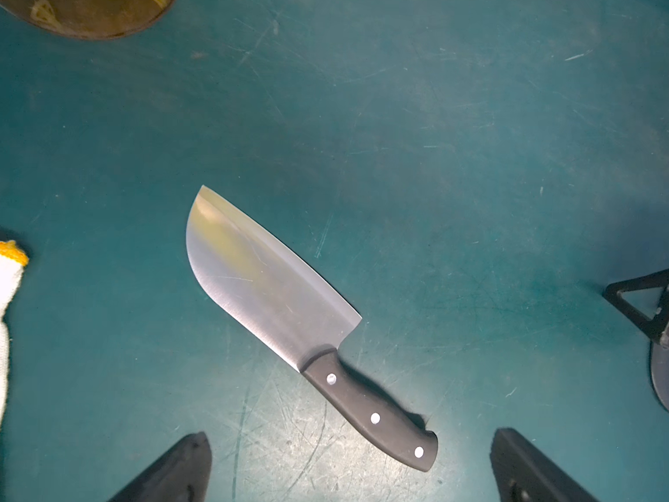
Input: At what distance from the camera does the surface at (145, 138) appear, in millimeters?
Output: 219 mm
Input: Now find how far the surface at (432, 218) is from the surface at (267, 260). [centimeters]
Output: 14.4 cm
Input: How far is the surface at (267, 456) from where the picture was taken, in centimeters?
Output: 22.5 cm
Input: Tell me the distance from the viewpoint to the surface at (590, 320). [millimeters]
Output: 276 mm
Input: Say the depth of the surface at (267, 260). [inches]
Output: 9.0 in
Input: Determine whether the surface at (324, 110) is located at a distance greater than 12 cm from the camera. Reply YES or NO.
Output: YES
